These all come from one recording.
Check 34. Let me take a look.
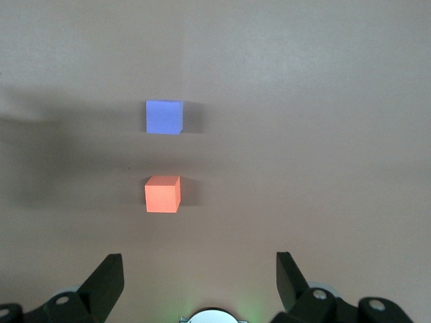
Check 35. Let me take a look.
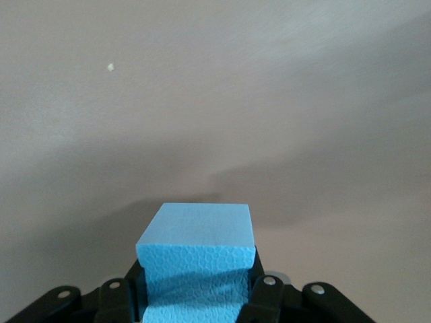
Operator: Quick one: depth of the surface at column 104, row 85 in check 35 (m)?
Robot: 0.22 meters
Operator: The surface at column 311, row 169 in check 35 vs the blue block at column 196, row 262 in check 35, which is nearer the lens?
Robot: The blue block at column 196, row 262 in check 35
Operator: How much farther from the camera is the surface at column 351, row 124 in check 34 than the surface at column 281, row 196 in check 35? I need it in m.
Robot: 0.28 meters
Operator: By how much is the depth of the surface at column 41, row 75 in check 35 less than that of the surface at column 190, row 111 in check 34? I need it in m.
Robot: 0.32 meters
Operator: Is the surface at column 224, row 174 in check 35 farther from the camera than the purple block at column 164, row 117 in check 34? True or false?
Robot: False
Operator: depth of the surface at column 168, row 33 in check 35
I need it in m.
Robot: 0.21 meters
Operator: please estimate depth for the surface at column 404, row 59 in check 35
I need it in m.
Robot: 0.23 meters
